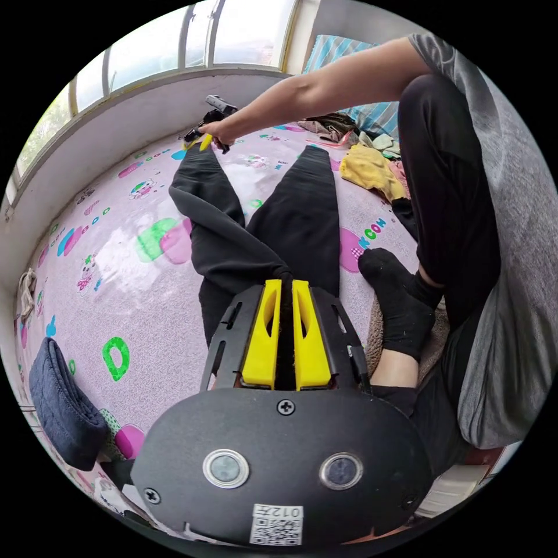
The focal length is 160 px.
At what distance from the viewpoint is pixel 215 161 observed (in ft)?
1.611

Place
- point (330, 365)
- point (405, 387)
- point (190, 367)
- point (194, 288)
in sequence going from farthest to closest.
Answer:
point (194, 288) > point (190, 367) > point (405, 387) > point (330, 365)

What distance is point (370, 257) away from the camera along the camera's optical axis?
335 millimetres

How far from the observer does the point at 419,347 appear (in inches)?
9.38

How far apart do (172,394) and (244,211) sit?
46.2cm

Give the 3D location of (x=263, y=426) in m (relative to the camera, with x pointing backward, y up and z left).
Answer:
(-0.041, -0.046, 0.006)

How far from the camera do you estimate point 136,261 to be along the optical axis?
31.5cm

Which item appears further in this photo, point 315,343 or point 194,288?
point 194,288

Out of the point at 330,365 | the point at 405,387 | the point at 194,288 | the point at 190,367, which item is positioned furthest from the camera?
the point at 194,288

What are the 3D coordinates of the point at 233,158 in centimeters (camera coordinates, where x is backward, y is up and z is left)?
(-54.6, 51.5, 20.0)

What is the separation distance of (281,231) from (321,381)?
356 millimetres

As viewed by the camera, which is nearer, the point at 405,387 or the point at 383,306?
the point at 405,387

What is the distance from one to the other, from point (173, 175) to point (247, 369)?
2.423 ft

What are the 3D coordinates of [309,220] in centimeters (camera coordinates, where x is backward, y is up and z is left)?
(-40.6, 16.6, -7.1)

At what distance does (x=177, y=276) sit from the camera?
31.7 cm

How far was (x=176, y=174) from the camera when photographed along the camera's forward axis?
43.0 centimetres

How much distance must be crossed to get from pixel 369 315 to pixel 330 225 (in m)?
0.253

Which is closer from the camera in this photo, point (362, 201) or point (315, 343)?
point (315, 343)

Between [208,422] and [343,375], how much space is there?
0.056 meters

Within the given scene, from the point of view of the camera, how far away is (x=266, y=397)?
1.96 inches

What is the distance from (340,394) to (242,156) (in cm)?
80.3

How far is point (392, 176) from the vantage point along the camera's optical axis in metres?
0.596

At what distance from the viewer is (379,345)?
10.89 inches
